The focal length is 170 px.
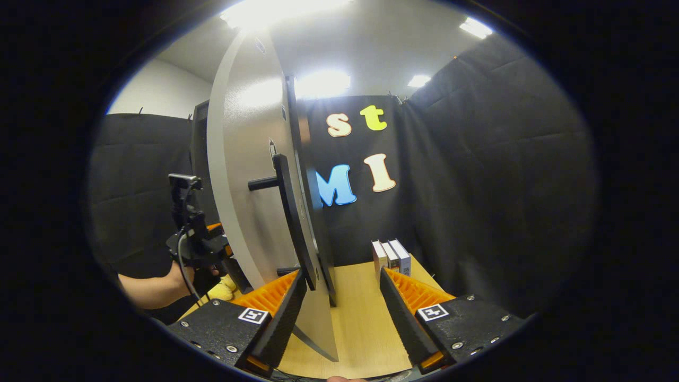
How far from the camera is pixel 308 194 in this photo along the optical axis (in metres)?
0.43

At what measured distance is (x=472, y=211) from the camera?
0.73 m

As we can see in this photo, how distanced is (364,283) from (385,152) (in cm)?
96.4

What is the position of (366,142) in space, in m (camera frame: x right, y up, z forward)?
(0.196, 0.436, 1.192)

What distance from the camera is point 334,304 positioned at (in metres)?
0.53

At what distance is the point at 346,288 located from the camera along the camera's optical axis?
627mm

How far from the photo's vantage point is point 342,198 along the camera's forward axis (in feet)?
3.37

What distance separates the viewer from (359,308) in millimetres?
498

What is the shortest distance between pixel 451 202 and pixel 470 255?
387mm

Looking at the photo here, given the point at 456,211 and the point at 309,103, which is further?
the point at 309,103

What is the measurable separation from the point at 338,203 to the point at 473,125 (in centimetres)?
95.6

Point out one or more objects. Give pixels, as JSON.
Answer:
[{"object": "table", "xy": [366, 323]}, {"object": "dark handle", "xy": [289, 223]}]

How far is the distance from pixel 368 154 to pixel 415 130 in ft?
1.46

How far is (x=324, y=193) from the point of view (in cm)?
103.6

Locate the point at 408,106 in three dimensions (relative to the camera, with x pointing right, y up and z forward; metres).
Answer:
(0.592, 0.871, 1.197)

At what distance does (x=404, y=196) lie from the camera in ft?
3.48

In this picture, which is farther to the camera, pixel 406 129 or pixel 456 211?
pixel 406 129

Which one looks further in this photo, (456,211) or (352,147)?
(352,147)
